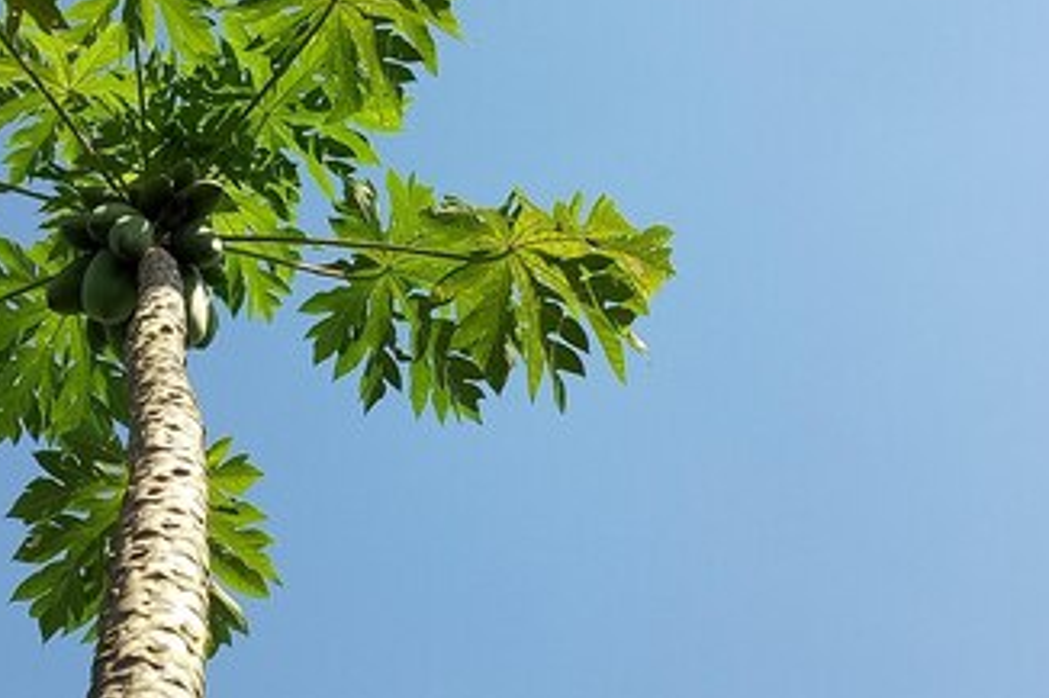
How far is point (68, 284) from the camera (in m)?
6.371
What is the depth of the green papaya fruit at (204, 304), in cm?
636.7
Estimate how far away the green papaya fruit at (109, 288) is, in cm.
612.9
